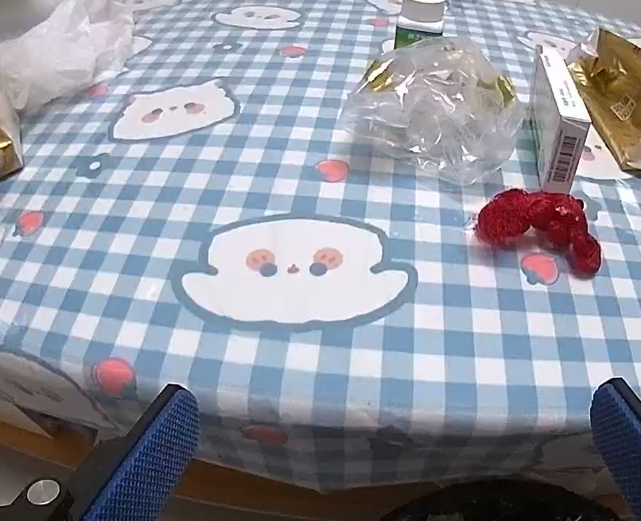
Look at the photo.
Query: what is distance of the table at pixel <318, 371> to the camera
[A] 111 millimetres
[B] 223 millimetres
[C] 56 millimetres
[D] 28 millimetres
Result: [B] 223 millimetres
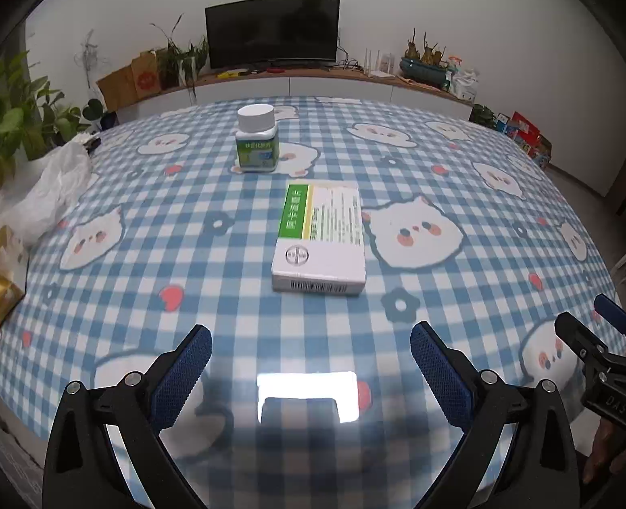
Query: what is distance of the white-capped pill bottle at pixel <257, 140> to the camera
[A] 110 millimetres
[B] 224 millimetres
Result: [B] 224 millimetres
